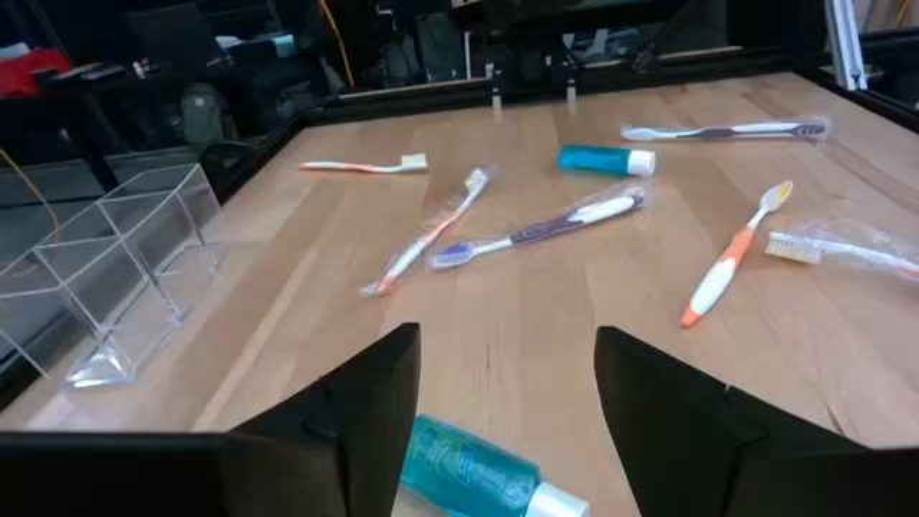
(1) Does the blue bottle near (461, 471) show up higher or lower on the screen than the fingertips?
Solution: In the image, the blue bottle near (461, 471) appears lower than the fingertips.
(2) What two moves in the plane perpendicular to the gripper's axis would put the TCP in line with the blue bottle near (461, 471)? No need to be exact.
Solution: Move the gripper 1 centimeter to the left and 10 centimeters down.
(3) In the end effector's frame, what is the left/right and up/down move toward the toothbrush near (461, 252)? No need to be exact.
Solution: The in-plane displacement from the gripper axis to the toothbrush near (461, 252) amounts to 1 centimeter left and 6 centimeters down.
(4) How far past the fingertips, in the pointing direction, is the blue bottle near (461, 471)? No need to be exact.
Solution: 7 centimeters in the pointing direction.
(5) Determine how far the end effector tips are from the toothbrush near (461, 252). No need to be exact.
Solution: Looks like 27 centimeters.
